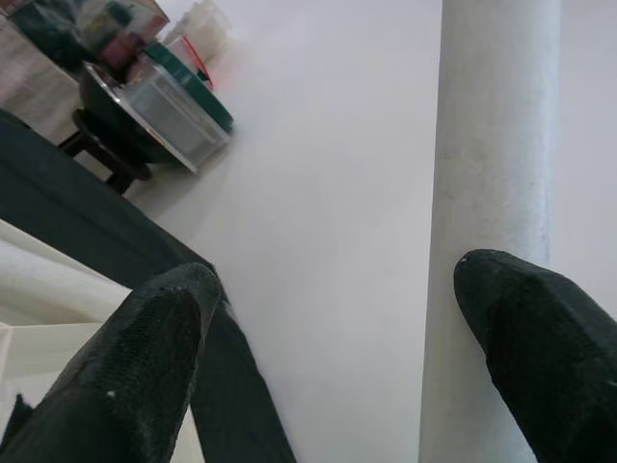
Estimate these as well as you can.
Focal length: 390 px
Which sits further from the lens, pixel x=224, y=228 or the leg located at x=496, y=144?
A. the leg located at x=496, y=144
B. pixel x=224, y=228
Answer: B
What's the spatial distance between pixel x=224, y=228 and the leg located at x=496, y=144?
A. 1.151 metres
B. 0.789 metres
C. 0.370 metres
D. 0.541 metres
Answer: B
How far are pixel x=243, y=229 and pixel x=55, y=108 from each other?
A. 0.374 metres
B. 0.600 metres
Answer: B
Which is closer to where the photo was taken from, pixel x=212, y=69 or pixel x=566, y=289?
A. pixel x=566, y=289
B. pixel x=212, y=69
Answer: A
how about pixel x=557, y=286, is it farther than 0.05 metres from the camera
A. Yes
B. No
Answer: A
At what distance from the camera does pixel x=243, y=229 appear?
A. 1.654 metres
B. 0.422 metres
C. 0.835 metres
D. 0.213 metres
Answer: C
At what distance from the camera does pixel x=55, y=108 appear?
A. 1.458 metres
B. 0.980 metres
Answer: B
Report the depth value at pixel x=463, y=388.
A. 0.200 metres
B. 0.096 metres
Answer: B
